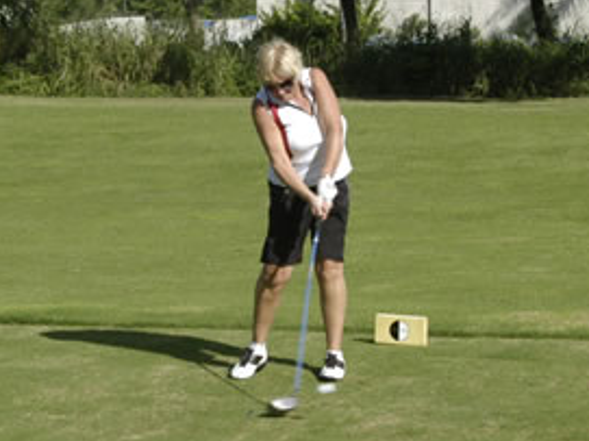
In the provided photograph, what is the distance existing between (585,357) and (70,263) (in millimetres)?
6746

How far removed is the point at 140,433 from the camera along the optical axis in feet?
25.8

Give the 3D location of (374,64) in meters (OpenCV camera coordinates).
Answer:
(1.76, -3.43, 36.86)

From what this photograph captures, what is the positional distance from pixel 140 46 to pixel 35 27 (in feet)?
9.18

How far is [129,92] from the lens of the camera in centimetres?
3719

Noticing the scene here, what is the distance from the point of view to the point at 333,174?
28.9 feet

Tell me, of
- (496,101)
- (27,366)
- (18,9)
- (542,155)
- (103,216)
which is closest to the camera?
(27,366)

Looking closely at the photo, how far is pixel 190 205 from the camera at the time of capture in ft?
67.1

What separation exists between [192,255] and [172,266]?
819mm

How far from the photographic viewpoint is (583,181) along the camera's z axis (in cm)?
2236

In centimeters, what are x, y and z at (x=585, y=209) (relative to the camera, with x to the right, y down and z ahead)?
(337, -13, 1958)

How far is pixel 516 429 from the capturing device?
7.76 m

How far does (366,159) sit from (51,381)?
16.3 meters

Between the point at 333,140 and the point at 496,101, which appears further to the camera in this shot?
the point at 496,101

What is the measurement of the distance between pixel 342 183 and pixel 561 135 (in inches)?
706

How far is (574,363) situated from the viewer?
363 inches

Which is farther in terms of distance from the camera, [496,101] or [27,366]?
[496,101]

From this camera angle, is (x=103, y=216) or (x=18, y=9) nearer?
(x=103, y=216)

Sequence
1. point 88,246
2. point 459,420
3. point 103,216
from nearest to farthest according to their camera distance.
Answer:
point 459,420 < point 88,246 < point 103,216

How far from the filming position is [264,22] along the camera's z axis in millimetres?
44550

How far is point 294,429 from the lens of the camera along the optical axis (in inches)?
313

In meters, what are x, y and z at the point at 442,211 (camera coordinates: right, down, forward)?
(1.72, -0.10, 19.62)

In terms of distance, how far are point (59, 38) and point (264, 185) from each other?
17108mm
